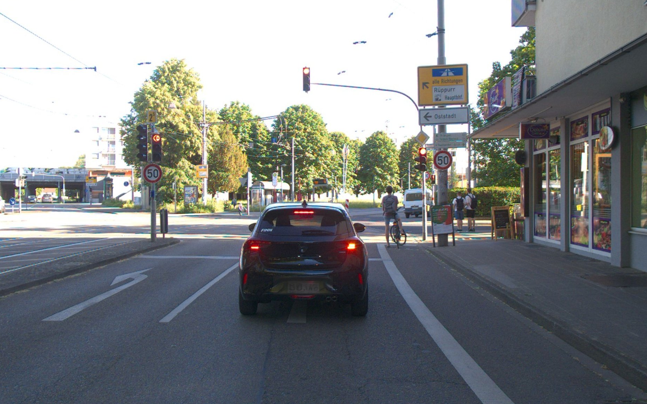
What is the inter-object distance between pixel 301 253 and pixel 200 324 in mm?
1475

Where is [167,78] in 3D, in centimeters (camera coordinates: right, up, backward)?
(-1638, 1234, -5917)

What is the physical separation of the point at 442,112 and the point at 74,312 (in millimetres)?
12912

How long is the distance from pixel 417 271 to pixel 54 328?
739cm

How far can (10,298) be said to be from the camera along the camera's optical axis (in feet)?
27.4

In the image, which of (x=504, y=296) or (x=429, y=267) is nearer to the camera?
(x=504, y=296)

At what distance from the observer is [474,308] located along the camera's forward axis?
7975mm

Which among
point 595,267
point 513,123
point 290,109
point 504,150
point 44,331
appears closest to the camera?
point 44,331

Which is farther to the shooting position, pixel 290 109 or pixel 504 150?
pixel 290 109

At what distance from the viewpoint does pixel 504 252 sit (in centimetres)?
1398

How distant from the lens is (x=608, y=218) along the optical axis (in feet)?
38.1

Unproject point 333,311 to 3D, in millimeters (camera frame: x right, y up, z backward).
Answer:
(138, -1388, -7463)

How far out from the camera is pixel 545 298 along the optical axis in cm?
787

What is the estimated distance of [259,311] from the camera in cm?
747

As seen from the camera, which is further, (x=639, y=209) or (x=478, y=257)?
(x=478, y=257)

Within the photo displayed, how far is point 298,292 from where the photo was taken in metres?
6.86

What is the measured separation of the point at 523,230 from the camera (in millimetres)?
18405

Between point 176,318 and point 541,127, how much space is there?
34.1ft

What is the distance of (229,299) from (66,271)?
4.05 metres

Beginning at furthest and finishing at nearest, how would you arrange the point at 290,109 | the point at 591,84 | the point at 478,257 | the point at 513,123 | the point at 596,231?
the point at 290,109
the point at 513,123
the point at 478,257
the point at 596,231
the point at 591,84

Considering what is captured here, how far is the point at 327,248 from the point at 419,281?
3.89 m

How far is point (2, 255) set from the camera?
14.6 m

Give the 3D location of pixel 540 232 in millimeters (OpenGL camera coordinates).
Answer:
(6391, -865, -16543)
